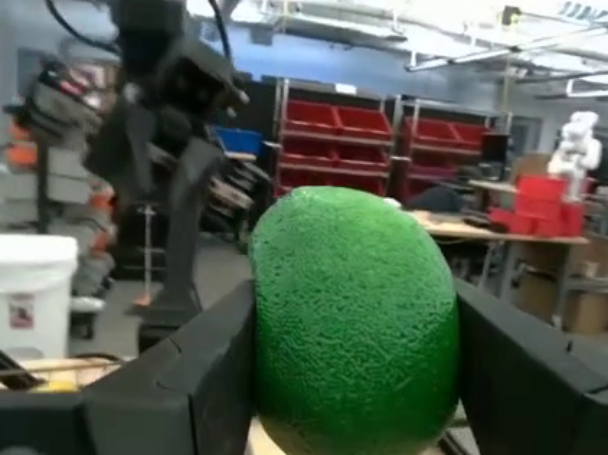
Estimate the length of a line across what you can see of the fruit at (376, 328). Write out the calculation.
Real size ≈ 3.9 cm
Edge pixels: (257, 334), (457, 325)
Size in the image = √((457 - 257)² + (334 - 325)²) = 200 px
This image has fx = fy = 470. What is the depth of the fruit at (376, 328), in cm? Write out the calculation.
Depth = focal length · real size / size in the image = 470 · 3.9 / 200 = 9.2 cm
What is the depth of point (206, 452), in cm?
6.5
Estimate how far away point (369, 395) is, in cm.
8.3
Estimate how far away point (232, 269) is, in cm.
381.6
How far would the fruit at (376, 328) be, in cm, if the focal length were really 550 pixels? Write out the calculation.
Depth = focal length · real size / size in the image = 550 · 3.9 / 200 = 10.7 cm
